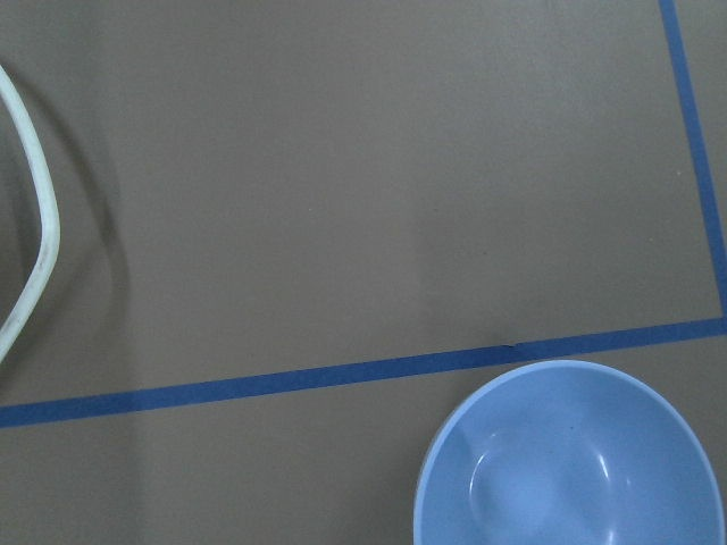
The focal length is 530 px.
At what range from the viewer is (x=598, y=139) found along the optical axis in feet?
1.01

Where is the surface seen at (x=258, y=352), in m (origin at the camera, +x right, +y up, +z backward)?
(-0.054, -0.040, -0.269)

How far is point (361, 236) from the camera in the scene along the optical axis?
0.929ft

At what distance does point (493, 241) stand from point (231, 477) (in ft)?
0.60

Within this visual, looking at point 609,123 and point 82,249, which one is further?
point 609,123

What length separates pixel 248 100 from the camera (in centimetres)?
28.5

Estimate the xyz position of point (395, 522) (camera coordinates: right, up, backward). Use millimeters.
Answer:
(16, -126, -267)

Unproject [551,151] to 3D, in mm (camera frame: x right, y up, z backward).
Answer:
(108, 71, -303)

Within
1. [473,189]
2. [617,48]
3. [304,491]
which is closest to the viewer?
[304,491]

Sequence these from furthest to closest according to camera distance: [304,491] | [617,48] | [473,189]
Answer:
[617,48] → [473,189] → [304,491]

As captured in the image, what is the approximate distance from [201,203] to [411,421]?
15.8 centimetres

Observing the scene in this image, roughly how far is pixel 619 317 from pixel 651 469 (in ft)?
0.27

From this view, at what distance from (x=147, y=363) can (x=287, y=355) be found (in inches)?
2.73

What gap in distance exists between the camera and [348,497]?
0.872 ft

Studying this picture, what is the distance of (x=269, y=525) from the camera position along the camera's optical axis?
259 mm

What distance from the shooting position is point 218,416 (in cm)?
26.3

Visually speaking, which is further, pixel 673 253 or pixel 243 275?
pixel 673 253

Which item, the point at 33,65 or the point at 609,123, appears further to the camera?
the point at 609,123

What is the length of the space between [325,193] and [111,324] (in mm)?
127

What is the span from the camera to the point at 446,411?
27.8 cm

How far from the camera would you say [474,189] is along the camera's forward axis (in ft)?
0.96

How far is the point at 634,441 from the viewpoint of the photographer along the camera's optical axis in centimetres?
25.5

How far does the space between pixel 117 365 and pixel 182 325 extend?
0.118ft
